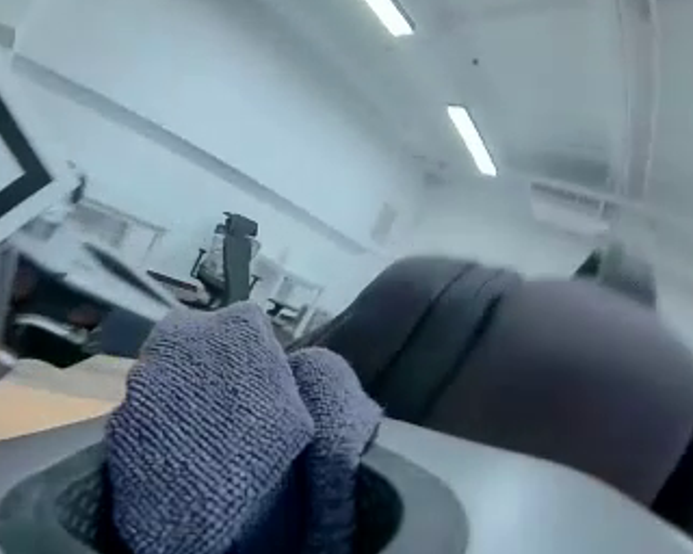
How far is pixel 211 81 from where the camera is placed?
102.32 inches

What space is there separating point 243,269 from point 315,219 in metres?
2.136

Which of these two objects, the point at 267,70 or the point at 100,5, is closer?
the point at 100,5

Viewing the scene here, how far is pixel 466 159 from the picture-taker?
15.435 ft

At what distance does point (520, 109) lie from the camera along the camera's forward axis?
3.376 meters

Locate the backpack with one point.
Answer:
(544, 366)

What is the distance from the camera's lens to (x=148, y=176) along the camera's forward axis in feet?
8.511

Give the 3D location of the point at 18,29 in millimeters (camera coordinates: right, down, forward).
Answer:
(-2266, -1868, 1181)

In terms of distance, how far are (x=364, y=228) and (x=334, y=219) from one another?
65.3 cm

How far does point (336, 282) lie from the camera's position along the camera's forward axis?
5030 millimetres

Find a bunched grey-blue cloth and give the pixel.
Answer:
[221, 431]

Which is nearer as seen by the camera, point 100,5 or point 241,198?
point 100,5

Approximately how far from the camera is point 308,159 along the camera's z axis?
3.752 m

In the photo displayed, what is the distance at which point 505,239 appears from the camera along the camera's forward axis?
4.693 meters

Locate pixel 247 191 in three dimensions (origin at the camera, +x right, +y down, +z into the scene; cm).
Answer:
(-105.5, -94.7, 341.4)

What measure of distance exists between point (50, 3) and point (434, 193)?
18.417ft

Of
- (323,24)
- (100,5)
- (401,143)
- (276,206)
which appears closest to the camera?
(100,5)

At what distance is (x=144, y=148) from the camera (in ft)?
8.070

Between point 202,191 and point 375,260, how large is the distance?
315.0 centimetres
